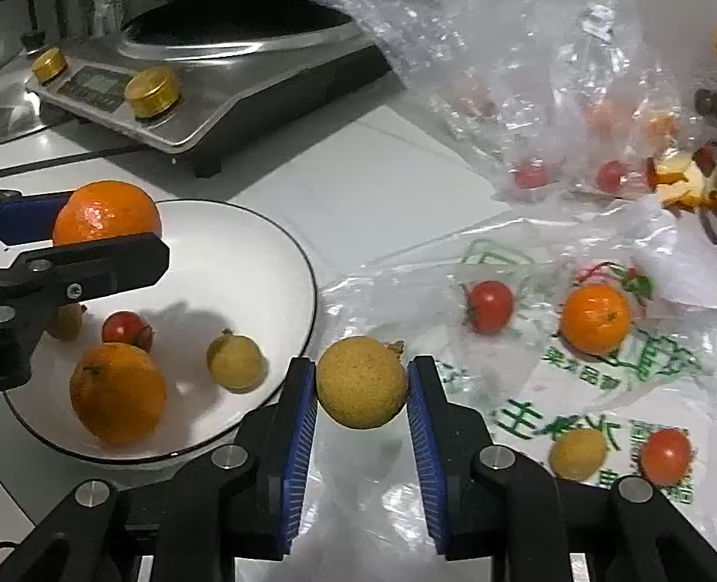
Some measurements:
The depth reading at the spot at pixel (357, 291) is two hundred forty-seven millimetres.
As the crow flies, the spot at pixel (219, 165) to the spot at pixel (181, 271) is one hundred thirty millimetres.
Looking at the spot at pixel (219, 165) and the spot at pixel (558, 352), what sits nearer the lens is the spot at pixel (558, 352).
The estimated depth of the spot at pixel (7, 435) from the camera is one hundred eighty-two millimetres.
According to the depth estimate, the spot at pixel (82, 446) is one hundred sixty-three millimetres from the camera.
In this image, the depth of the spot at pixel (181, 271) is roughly two hundred sixty-five millimetres.
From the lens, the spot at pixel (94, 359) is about one hundred seventy-one millimetres away.
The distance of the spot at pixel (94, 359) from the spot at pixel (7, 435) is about eighty-nine millimetres.
